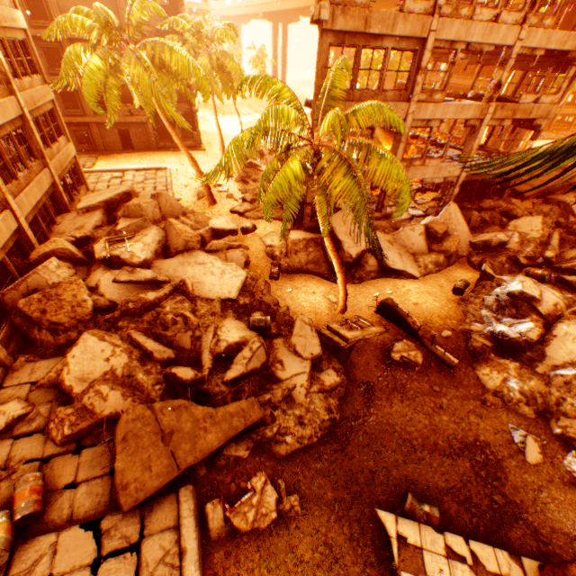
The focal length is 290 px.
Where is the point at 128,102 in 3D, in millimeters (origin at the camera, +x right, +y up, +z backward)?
(-20073, 23352, -36188)

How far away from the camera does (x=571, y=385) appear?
961 cm

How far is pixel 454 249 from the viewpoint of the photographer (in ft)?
51.2

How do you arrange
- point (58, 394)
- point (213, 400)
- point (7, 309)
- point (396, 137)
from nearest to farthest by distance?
1. point (213, 400)
2. point (58, 394)
3. point (7, 309)
4. point (396, 137)

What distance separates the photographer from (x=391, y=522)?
284 inches

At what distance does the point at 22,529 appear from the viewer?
257 inches

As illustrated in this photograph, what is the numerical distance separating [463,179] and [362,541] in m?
18.8

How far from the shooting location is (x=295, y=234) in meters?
15.9

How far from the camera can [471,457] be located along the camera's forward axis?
864 centimetres

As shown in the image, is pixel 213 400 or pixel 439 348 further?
pixel 439 348

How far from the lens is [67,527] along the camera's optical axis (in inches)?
256

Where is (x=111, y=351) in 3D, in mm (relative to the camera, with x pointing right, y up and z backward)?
(-5560, -1995, -9055)

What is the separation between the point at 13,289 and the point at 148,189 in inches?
560

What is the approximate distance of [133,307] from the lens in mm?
10219

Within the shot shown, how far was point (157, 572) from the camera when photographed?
234 inches

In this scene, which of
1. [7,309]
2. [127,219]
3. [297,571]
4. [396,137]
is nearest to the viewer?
[297,571]

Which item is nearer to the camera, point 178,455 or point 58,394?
point 178,455

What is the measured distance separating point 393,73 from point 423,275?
1727 inches

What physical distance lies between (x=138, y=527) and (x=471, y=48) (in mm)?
21197

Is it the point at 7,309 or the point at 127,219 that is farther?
the point at 127,219

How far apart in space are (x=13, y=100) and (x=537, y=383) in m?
23.4

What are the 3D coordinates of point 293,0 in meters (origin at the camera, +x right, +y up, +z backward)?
(1.21, 59.31, -59.41)

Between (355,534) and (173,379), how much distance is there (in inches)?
249
